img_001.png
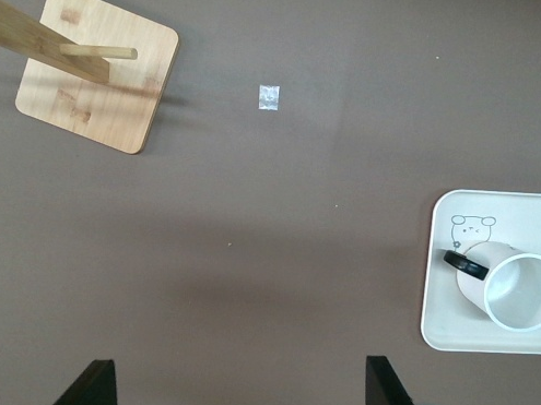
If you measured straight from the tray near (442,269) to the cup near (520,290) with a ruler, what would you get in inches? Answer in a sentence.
My estimate is 4.2 inches.
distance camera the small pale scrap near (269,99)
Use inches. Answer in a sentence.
The depth is 20.8 inches.
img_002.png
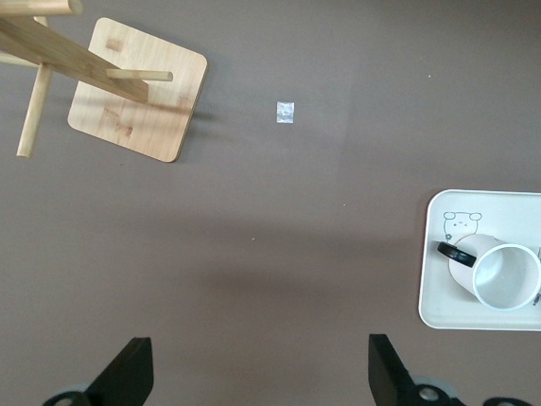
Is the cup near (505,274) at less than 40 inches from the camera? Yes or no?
Yes
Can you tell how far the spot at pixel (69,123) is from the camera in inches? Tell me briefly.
Depth: 20.9 inches.
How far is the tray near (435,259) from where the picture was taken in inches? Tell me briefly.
Roughly 21.7 inches from the viewpoint.
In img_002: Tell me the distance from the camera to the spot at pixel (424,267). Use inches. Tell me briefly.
21.7 inches from the camera.
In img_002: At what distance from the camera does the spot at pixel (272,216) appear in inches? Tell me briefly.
Around 21.6 inches.
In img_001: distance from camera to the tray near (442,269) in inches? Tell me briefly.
22.0 inches, roughly.
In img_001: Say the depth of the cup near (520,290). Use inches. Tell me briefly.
Maybe 21.8 inches.
